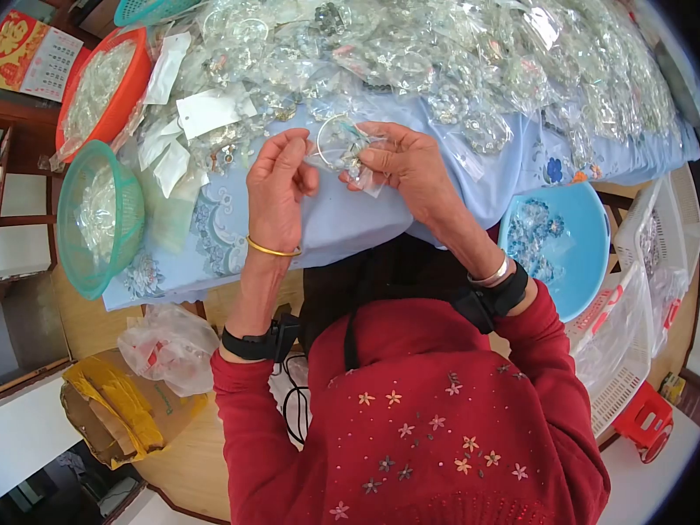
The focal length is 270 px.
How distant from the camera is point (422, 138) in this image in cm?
24.6

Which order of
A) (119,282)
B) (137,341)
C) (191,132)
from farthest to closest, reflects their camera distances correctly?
(137,341)
(119,282)
(191,132)

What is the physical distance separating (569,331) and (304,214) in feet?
2.403

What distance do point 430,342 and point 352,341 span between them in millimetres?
112

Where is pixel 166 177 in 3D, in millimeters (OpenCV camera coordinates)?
(-258, -121, 302)

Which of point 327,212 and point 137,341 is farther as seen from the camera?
point 137,341

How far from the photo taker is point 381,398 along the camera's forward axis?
0.246 meters

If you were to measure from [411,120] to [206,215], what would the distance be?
29.7cm

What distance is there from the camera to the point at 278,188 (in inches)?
9.41

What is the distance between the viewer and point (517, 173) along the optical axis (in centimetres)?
28.1

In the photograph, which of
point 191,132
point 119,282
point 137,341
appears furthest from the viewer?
point 137,341

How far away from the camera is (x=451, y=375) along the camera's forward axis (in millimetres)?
251

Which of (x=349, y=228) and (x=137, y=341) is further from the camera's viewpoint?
(x=137, y=341)

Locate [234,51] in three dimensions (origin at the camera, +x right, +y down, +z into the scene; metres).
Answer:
(-0.151, -0.290, 0.256)

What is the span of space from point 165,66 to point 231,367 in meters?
0.446

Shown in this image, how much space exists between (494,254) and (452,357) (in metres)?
0.122

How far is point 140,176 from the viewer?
0.319 metres

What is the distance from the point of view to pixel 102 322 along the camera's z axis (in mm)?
1221

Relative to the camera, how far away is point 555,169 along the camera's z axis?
284 millimetres

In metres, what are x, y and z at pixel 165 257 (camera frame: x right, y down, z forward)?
(-0.281, -0.007, 0.341)

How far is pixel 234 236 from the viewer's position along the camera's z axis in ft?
1.076

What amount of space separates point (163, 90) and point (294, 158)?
0.264 meters
